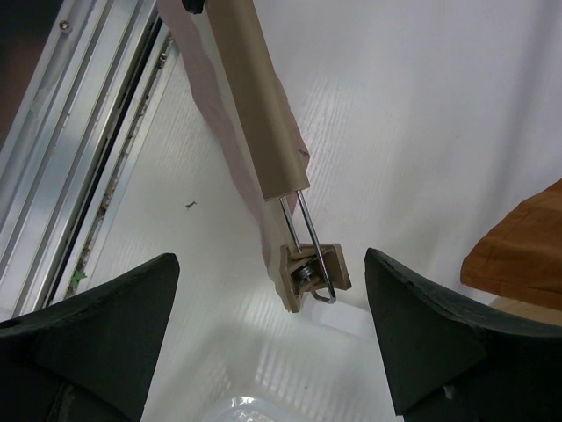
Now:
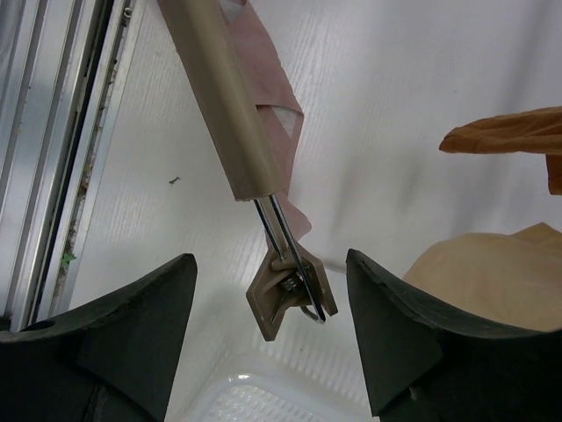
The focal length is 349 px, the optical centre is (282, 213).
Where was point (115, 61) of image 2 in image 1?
[147, 97]
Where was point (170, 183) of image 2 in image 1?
[187, 207]
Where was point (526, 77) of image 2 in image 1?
[522, 127]
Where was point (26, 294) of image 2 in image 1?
[32, 311]
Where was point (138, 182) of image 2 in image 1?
[156, 205]
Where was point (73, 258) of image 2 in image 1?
[83, 276]
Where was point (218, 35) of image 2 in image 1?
moved
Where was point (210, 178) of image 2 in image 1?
[224, 204]
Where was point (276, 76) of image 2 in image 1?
[291, 115]
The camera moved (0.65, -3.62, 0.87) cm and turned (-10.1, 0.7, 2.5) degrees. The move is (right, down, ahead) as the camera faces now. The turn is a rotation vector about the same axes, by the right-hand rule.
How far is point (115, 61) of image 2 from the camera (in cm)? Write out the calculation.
Match in image 1: (147, 97)
Lens distortion: small
With the camera's turn undone = (147, 97) rotated by (10.1, -0.7, -2.5) degrees = (125, 30)
Disparity in y = 30 - 61 = -31 px
Pixels from centre = 30 - 213 = -183 px
Depth = (focal length · move down - pixels from centre · move ahead) / disparity = (349 · (-3.62) - (-183) · 0.87) / (-31) = (-1263.38 - (-159.21)) / (-31) = -1104.17 / (-31) = 35.6 cm
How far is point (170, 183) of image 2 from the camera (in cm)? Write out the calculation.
Match in image 1: (187, 207)
Lens distortion: small
With the camera's turn undone = (187, 207) rotated by (10.1, -0.7, -2.5) degrees = (179, 149)
Disparity in y = 149 - 183 = -34 px
Pixels from centre = 149 - 213 = -64 px
Depth = (focal length · move down - pixels from centre · move ahead) / disparity = (349 · (-3.62) - (-64) · 0.87) / (-34) = (-1263.38 - (-55.68)) / (-34) = -1207.7 / (-34) = 35.5 cm
